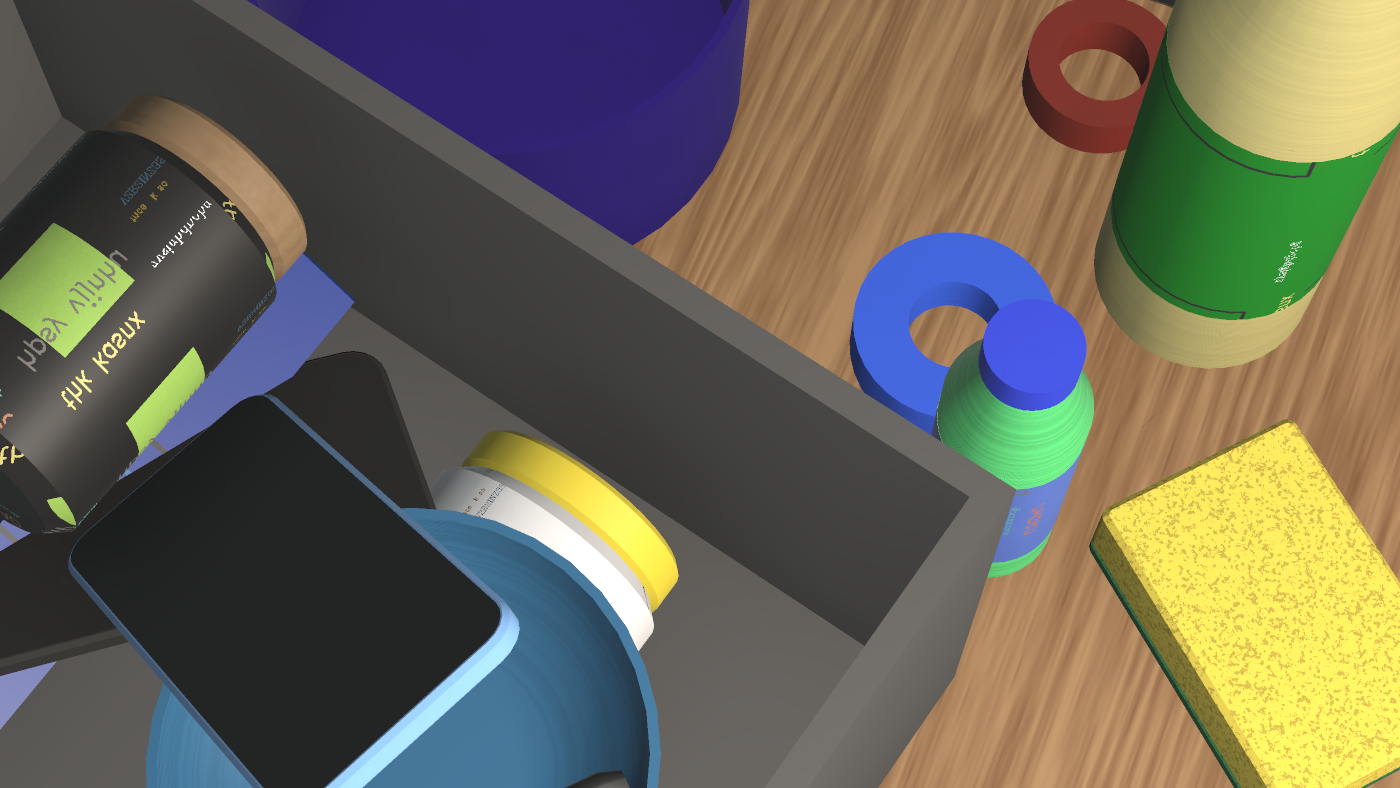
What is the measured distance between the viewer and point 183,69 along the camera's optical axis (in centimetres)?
84.2

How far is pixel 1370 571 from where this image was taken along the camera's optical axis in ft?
2.85

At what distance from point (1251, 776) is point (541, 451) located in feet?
0.80

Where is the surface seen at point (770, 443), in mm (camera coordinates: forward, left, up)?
(791, -21, -14)

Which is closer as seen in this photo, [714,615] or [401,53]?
[714,615]

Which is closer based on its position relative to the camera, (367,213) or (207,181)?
(207,181)

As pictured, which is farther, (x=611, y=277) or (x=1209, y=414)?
(x=1209, y=414)

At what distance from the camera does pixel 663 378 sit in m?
0.80

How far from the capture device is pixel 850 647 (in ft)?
2.92

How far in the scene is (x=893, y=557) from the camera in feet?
2.64

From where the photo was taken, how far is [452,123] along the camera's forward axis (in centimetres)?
96.2

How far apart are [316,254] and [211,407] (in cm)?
10.2

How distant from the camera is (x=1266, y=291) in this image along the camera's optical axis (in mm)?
877

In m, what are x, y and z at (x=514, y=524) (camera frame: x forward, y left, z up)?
(0.815, 0.056, -0.039)

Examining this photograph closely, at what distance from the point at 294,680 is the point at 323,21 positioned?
13.58 inches

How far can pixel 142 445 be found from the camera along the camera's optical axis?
76.9 centimetres

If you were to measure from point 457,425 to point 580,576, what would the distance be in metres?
0.17

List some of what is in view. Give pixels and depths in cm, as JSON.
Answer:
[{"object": "jar", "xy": [126, 297], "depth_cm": 74.9}, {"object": "bottle", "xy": [1021, 417], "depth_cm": 79.7}]
